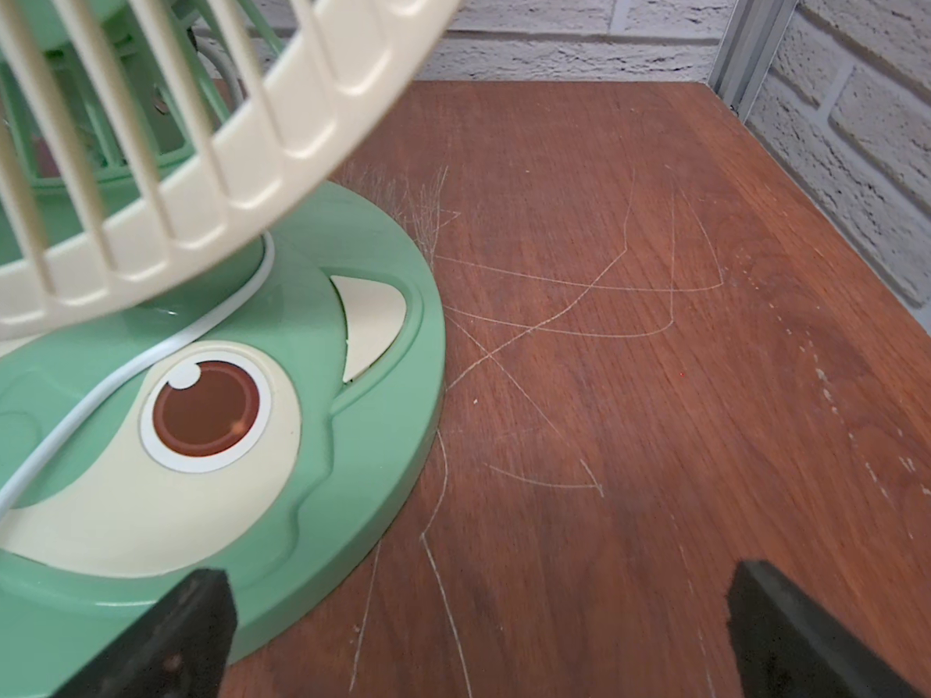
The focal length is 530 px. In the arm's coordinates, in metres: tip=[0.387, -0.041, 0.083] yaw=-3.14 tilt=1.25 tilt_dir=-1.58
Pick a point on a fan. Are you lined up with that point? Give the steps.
Fan: at (130, 392)
Spot straight below the gripper: (477, 693)
Offset right in the image ≈ -0.121 m
Offset up in the image ≈ 0.073 m
Image right, in the arm's axes = (cos(yaw), sin(yaw)) = (cos(-3.14), sin(-3.14)) = (-1.000, -0.002)
Image up, in the arm's axes = (-sin(yaw), cos(yaw)) = (0.002, -1.000)
Move = offset right × image right + offset up × image up = -0.121 × (-1.000, -0.002) + 0.073 × (0.002, -1.000) = (0.121, -0.073) m
New position = tip + move = (0.387, -0.041) + (0.121, -0.073) = (0.508, -0.114) m
Distance to move = √(0.121² + (-0.073)²) = 0.141 m
Lined up (within 0.02 m)? 0.141 ≥ 0.02, so no
